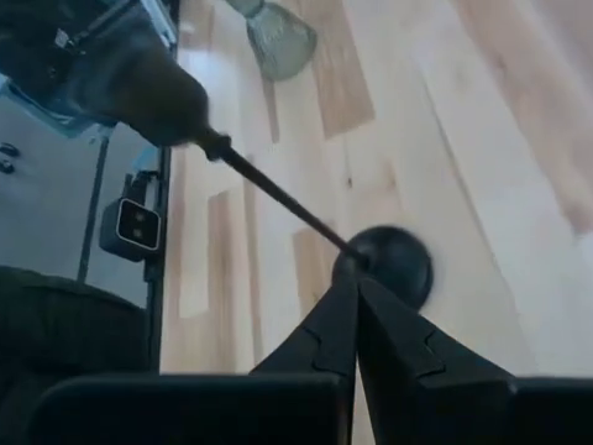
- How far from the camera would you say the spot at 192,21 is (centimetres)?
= 56.4
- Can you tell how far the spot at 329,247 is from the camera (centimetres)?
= 29.4
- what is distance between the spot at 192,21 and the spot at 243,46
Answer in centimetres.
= 15.0
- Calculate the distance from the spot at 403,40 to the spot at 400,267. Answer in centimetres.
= 20.7
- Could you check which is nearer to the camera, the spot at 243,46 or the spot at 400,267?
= spot at 400,267
